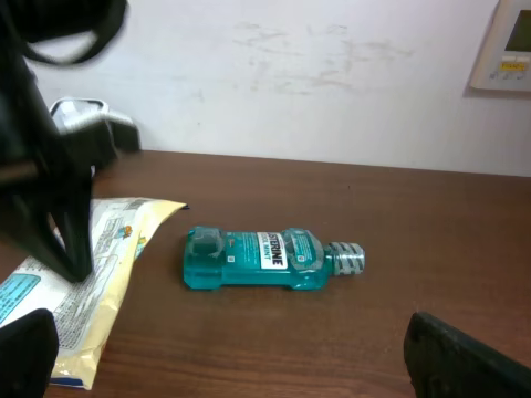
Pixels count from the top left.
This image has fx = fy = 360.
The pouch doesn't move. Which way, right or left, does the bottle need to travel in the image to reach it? Left
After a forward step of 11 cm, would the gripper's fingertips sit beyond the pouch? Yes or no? No
